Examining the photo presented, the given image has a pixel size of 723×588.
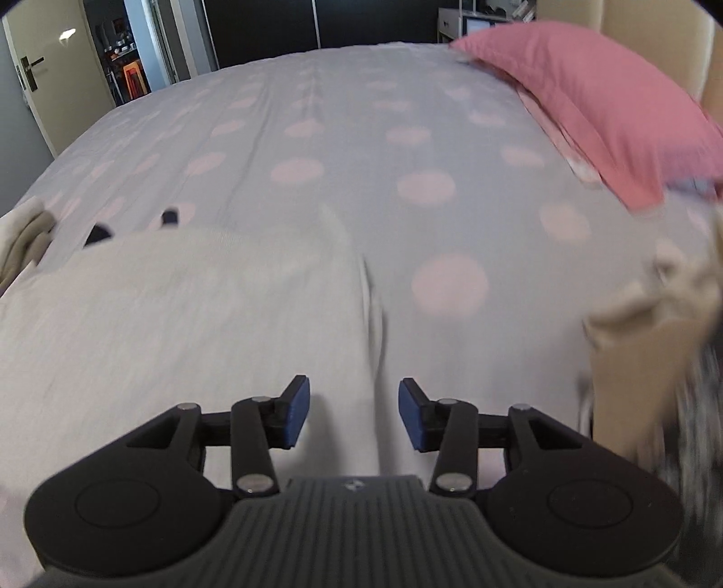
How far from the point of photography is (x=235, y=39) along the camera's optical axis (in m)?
1.49

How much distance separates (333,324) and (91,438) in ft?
0.63

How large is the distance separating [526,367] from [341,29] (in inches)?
82.44

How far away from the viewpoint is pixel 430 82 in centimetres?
62.7

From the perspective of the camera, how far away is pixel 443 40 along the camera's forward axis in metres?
1.32

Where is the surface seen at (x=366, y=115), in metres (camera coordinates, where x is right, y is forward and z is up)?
(0.014, 0.510, 0.321)

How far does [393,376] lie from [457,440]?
0.539ft

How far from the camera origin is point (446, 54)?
2.695ft

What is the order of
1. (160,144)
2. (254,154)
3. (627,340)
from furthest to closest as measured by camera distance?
(160,144), (254,154), (627,340)

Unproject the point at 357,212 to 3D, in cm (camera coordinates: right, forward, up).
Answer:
(-0.1, 34.7, 9.7)

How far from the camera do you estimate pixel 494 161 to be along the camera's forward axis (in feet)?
1.32

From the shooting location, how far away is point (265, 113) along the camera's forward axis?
0.56m

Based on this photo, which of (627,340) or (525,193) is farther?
(525,193)

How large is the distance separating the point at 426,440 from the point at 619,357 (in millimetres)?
162

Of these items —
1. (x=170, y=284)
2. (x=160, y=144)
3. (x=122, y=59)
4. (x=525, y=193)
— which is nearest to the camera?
(x=170, y=284)

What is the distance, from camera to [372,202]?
0.35 metres

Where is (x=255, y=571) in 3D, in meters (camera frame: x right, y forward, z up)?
(-0.014, 0.033, -0.036)

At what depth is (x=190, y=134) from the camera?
55.0 centimetres

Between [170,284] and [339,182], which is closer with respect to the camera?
[170,284]

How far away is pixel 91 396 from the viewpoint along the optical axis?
0.630ft

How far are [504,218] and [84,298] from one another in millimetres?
451

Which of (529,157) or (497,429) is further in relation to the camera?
(529,157)

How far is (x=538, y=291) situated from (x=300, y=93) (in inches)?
24.67
